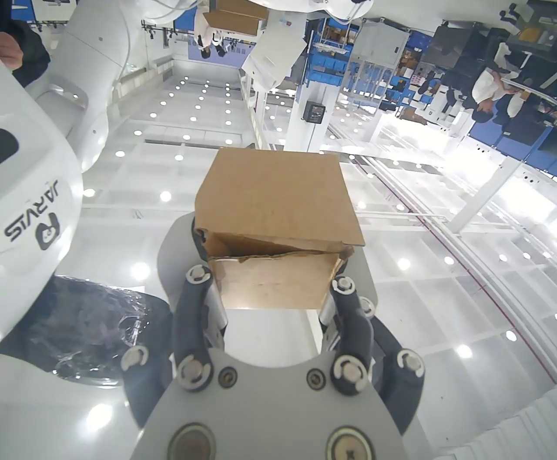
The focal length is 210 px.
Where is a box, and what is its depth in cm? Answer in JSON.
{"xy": [277, 221], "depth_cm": 10.0}
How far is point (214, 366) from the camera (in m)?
0.061
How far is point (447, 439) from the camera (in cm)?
391.1
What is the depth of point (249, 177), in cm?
12.1
